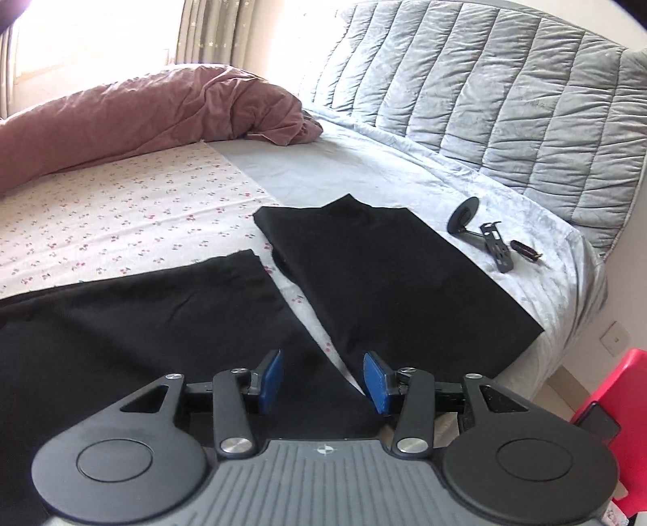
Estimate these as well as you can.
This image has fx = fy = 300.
Q: What depth does the camera see the surface at 103,159 at in mm?
A: 508 mm
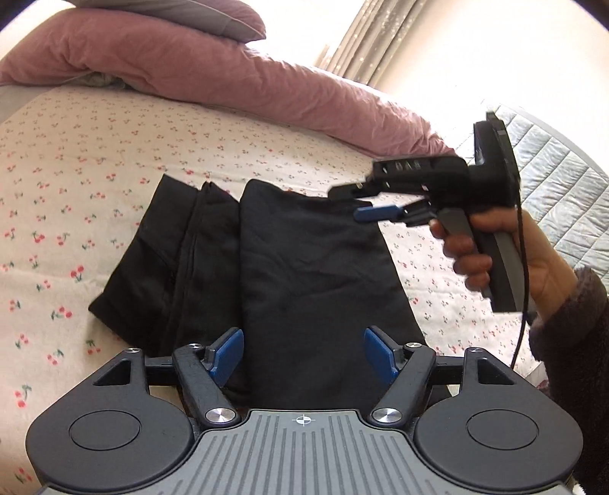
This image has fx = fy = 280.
Q: What depth does the camera see the surface at 477,273 at in mm?
A: 217 mm
